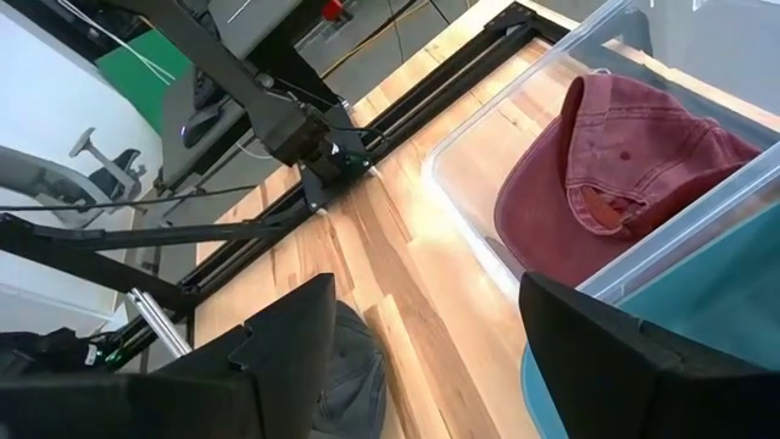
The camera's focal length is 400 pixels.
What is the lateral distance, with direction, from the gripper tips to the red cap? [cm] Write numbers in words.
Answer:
Nineteen centimetres right
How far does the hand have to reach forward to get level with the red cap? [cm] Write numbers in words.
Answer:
Twenty-five centimetres
